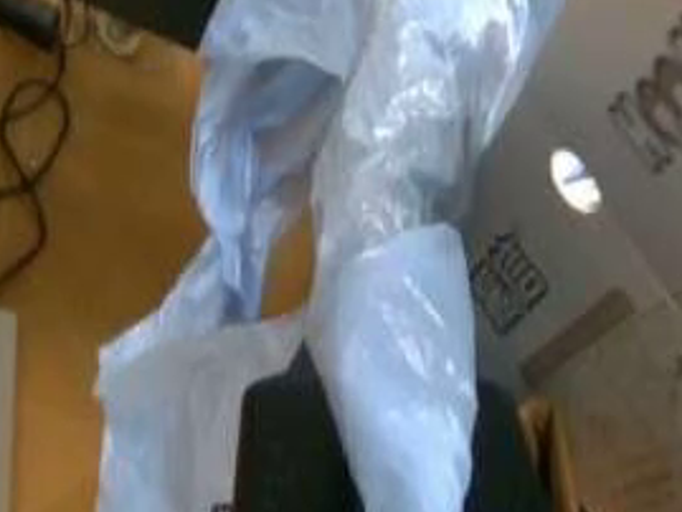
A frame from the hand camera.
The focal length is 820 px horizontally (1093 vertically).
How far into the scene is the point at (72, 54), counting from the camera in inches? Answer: 49.6 inches
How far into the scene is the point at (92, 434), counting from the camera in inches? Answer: 37.4 inches
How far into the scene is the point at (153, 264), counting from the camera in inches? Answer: 44.3 inches
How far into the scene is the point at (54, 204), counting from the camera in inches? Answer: 43.3 inches
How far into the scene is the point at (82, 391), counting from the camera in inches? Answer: 38.3 inches
